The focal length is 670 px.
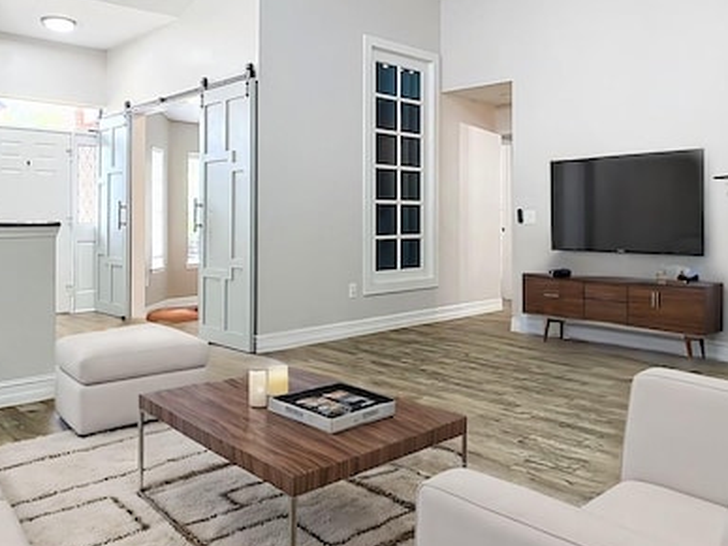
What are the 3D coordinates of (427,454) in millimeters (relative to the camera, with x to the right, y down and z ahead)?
(270, 764, 2944)

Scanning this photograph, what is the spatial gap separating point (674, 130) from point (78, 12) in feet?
16.8

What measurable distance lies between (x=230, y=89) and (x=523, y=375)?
3.07m

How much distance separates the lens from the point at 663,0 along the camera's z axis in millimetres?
4969

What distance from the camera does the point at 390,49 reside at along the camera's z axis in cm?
591

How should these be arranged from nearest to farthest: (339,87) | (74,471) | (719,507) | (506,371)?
(719,507) < (74,471) < (506,371) < (339,87)

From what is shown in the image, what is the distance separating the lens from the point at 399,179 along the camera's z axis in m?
6.14

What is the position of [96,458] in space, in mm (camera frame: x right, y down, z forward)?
(-1132, 775, 2888)

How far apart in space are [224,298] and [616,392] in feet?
9.69

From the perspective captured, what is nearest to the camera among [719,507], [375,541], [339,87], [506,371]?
[719,507]

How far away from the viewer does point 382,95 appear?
590 cm

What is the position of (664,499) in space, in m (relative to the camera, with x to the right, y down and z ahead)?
(0.73, 0.54, 1.69)

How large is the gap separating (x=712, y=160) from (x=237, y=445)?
4.23 meters

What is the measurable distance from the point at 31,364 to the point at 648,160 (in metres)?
4.48

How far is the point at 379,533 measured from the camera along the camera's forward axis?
227 centimetres

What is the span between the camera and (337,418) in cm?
218

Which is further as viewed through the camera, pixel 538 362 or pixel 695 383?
pixel 538 362

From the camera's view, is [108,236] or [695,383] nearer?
[695,383]

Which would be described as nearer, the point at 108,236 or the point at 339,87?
the point at 339,87

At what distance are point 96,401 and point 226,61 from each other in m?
3.16

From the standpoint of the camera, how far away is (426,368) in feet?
15.3

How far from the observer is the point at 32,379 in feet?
12.5

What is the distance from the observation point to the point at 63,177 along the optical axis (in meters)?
7.13
